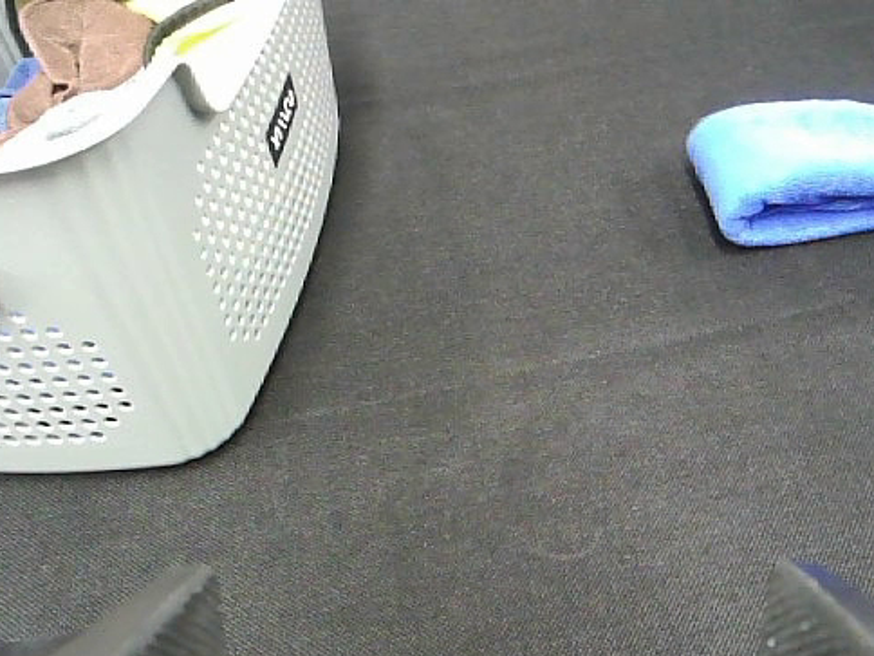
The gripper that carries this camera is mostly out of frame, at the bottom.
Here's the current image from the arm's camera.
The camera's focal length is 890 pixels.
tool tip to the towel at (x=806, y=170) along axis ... 40.5 cm
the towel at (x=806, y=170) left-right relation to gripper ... right
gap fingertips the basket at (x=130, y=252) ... 27.5 cm
